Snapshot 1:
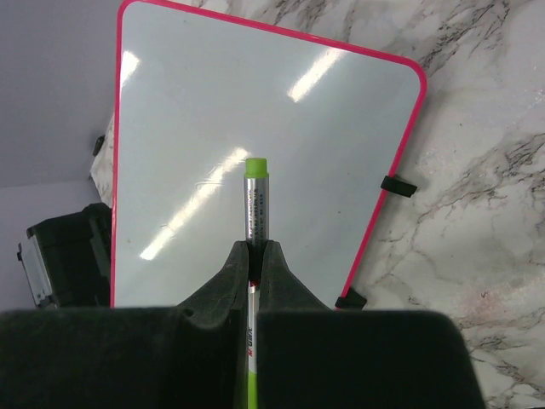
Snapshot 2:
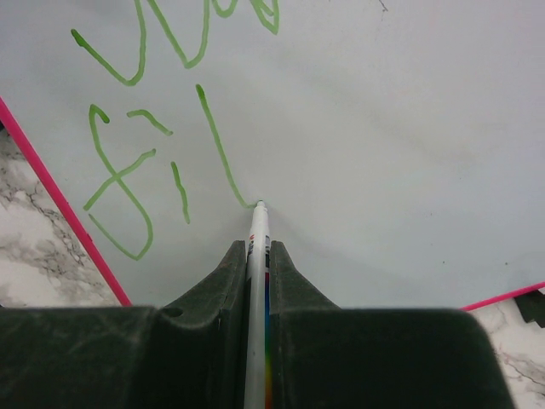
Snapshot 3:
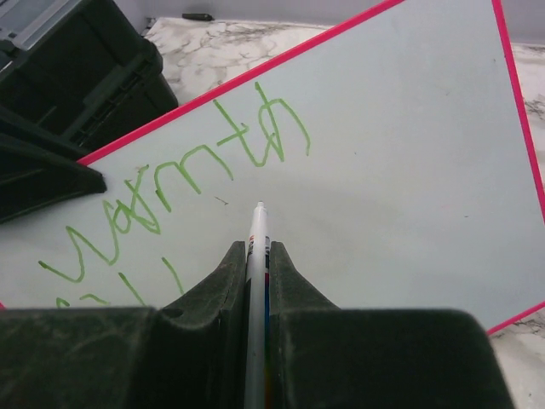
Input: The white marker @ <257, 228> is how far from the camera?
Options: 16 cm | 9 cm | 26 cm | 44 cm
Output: 16 cm
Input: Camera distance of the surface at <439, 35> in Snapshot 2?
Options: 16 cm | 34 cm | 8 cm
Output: 16 cm
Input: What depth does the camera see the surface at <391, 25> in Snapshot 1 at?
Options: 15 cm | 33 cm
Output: 33 cm
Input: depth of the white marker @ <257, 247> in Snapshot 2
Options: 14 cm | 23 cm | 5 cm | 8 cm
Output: 14 cm
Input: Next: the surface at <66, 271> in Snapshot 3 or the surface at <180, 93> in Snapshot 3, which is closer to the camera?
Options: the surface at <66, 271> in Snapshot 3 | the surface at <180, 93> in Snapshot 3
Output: the surface at <66, 271> in Snapshot 3
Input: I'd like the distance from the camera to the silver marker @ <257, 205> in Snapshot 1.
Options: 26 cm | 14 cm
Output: 14 cm
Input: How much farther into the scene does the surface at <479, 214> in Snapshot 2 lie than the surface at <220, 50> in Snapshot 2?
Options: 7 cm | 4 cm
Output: 7 cm
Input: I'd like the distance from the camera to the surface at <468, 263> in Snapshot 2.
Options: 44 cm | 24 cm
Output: 24 cm
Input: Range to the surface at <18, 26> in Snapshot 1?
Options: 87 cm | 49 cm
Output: 49 cm
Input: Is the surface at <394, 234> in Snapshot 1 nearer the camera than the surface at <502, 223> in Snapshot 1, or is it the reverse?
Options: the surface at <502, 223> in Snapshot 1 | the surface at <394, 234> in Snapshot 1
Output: the surface at <502, 223> in Snapshot 1
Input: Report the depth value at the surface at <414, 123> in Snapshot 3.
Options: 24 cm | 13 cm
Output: 24 cm
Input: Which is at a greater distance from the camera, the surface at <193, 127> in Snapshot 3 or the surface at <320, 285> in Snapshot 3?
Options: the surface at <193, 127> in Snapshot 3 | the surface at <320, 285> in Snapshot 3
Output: the surface at <320, 285> in Snapshot 3
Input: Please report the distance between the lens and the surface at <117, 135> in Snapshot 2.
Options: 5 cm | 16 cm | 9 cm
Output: 16 cm
